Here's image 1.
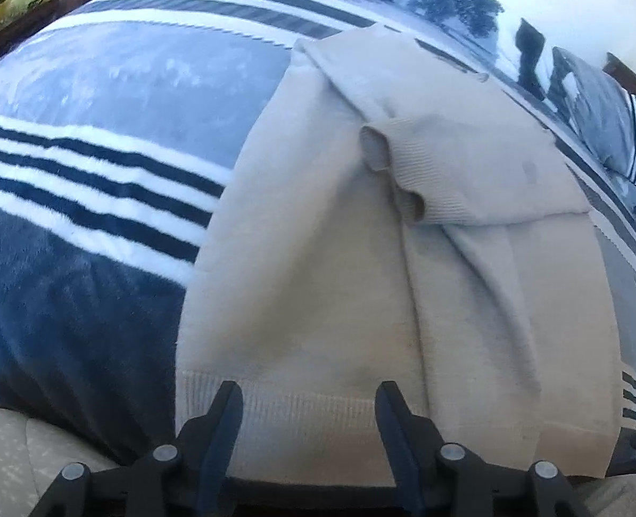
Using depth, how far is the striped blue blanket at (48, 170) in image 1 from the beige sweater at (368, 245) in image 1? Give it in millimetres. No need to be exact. approximately 228 millimetres
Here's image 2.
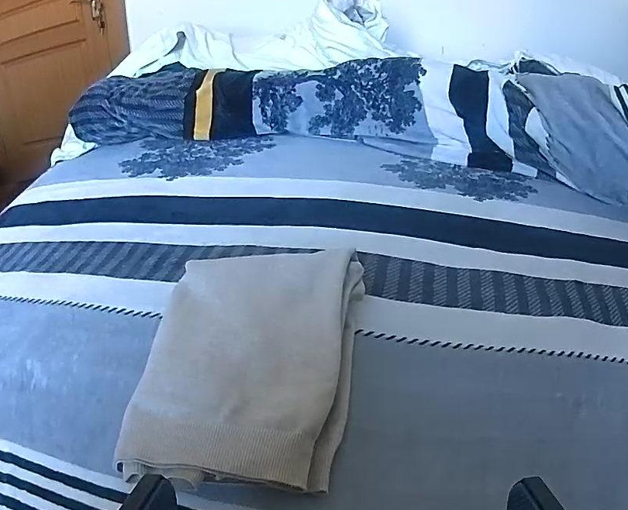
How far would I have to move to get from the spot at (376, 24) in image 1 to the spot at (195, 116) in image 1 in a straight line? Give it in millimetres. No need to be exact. approximately 431 millimetres
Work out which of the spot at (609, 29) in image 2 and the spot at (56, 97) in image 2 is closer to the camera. the spot at (609, 29) in image 2
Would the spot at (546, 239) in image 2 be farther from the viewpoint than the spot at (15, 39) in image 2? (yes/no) no
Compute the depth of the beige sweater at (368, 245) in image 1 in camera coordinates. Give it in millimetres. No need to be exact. approximately 192 millimetres
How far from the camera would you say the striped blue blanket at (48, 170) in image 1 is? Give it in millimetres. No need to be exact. approximately 170 millimetres
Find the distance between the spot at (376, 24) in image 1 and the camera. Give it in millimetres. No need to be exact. approximately 466 millimetres
